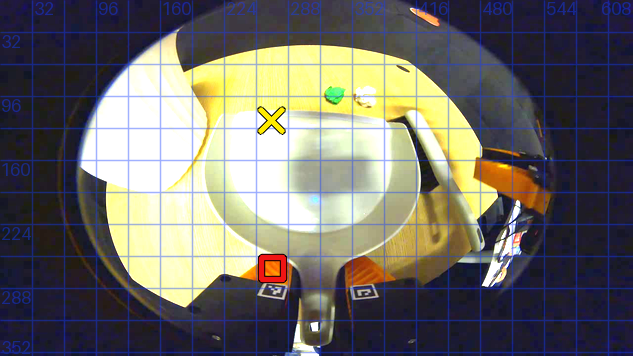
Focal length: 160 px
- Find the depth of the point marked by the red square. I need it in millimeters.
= 89
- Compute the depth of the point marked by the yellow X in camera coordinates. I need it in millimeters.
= 151
